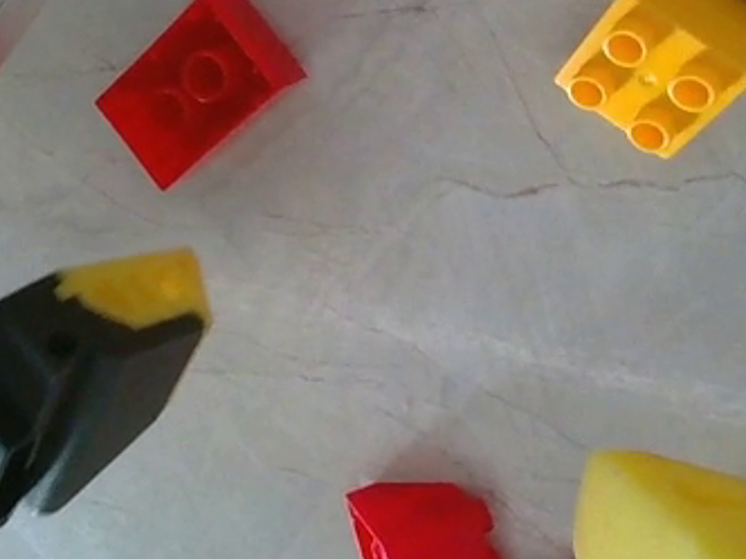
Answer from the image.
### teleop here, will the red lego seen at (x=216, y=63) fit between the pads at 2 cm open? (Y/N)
N

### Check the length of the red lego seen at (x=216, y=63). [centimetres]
5 cm

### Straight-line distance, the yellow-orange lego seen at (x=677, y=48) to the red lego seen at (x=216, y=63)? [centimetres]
11 cm

